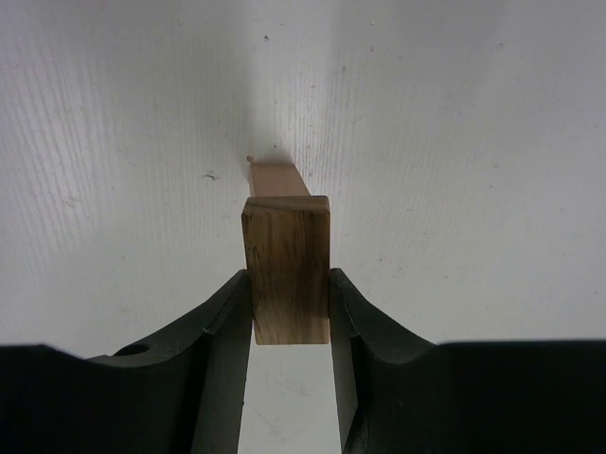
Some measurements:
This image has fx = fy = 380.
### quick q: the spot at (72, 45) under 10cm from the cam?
No

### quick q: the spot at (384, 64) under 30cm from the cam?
Yes

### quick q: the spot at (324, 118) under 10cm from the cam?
No

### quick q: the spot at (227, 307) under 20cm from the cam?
Yes

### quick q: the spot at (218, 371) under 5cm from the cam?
No

